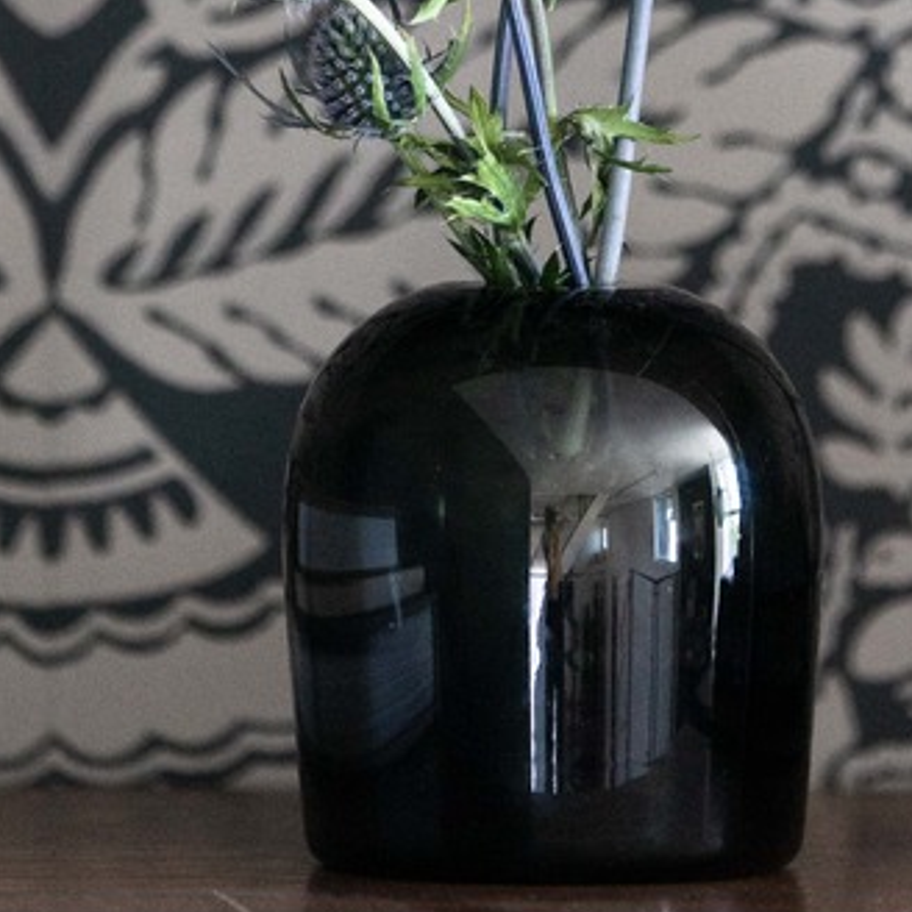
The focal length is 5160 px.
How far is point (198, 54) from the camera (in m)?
0.96
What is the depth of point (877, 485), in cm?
96.9
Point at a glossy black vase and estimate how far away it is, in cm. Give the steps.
Pixel: (551, 593)
Edges: (551, 293), (557, 874)
Size in the image = sqrt((557 - 551)**2 + (874 - 293)**2) = 581 px
Real size ~ 9.5 cm
Distance = focal length * real size / size in the image = 5160 * 9.5 / 581 = 84.4 cm
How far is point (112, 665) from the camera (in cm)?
96.6
